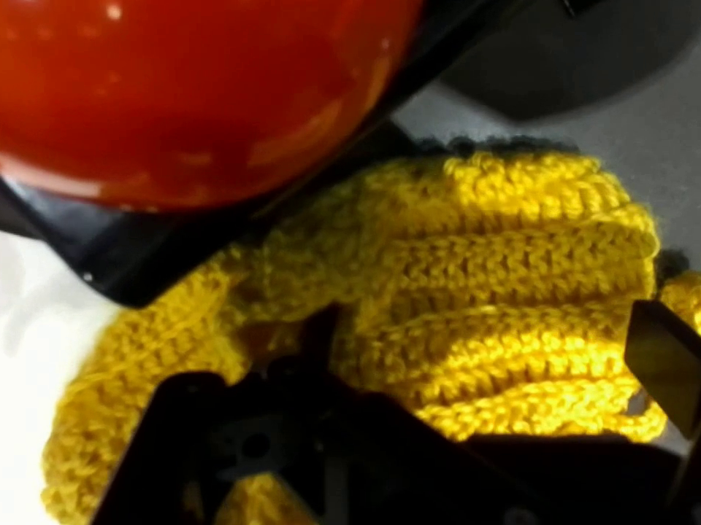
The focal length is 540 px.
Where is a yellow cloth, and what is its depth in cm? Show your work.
Pixel: (505, 270)
Endpoints: (82, 364), (655, 280)
Size in the image = √((655 - 82)² + (364 - 280)²) = 579 px
True size ≈ 18.7 cm
Distance = focal length × true size / size in the image = 540 × 18.7 / 579 = 17.4 cm
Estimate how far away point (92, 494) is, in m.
0.150
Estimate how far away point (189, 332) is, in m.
0.170
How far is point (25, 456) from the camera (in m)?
0.197
